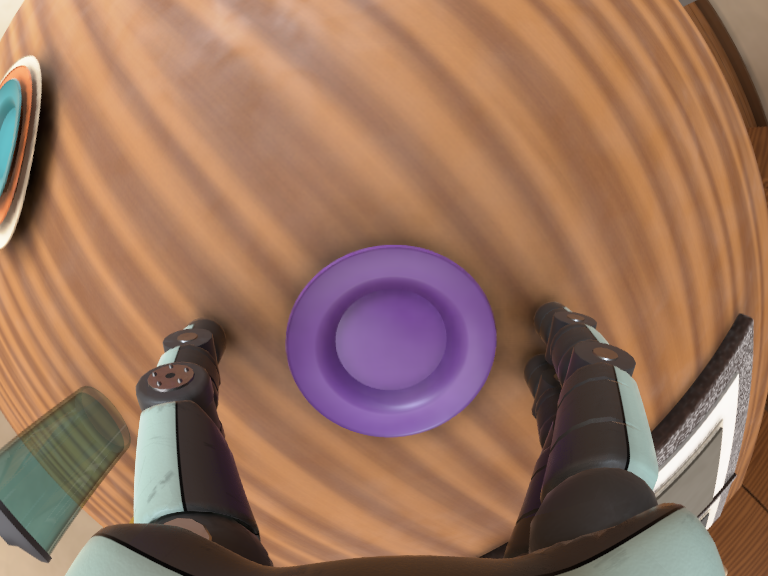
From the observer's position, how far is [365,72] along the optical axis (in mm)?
125

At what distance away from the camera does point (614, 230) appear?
147 mm

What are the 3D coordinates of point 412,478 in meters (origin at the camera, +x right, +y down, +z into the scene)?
(0.019, 0.130, 0.185)

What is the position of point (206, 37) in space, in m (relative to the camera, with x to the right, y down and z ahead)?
(-0.098, -0.139, 0.113)

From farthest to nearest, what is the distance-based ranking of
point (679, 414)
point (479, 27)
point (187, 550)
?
point (679, 414)
point (479, 27)
point (187, 550)

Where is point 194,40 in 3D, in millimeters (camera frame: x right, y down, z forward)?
(-107, -139, 113)

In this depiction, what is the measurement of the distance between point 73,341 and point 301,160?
22.9 centimetres

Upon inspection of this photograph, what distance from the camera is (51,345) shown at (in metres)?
0.155

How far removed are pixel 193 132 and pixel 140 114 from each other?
46mm

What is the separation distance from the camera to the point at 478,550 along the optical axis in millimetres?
219

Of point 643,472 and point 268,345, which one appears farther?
point 268,345

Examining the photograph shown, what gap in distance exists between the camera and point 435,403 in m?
0.151

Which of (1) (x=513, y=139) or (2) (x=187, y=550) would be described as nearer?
(2) (x=187, y=550)

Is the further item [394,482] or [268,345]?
[394,482]

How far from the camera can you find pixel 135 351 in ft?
0.516

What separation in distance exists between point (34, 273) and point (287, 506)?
285mm

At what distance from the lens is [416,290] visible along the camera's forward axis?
0.470ft

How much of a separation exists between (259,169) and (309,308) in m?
0.072

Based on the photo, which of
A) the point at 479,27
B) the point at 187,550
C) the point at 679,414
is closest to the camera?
the point at 187,550

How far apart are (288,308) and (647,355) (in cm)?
24.8

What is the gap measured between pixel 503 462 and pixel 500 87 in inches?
9.17

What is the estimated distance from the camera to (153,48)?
0.363 feet

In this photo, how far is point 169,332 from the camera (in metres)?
0.154
